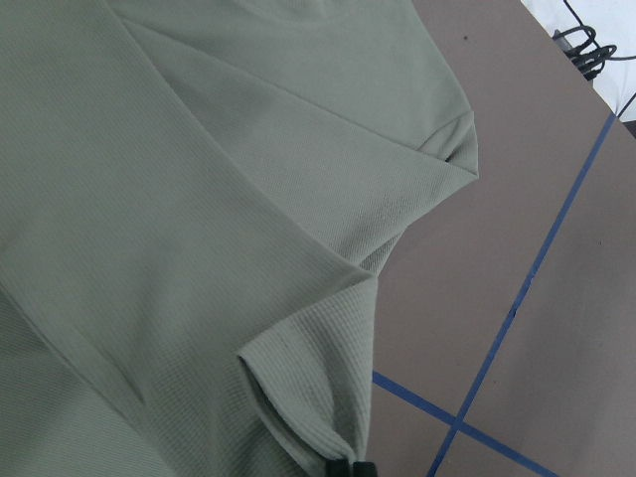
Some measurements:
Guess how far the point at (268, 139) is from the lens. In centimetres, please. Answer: roughly 37.6 cm
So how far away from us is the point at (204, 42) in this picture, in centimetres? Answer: roughly 35.4 cm
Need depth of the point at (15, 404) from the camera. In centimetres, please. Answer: roughly 29.9 cm
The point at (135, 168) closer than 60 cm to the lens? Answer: yes
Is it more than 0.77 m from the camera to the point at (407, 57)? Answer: no
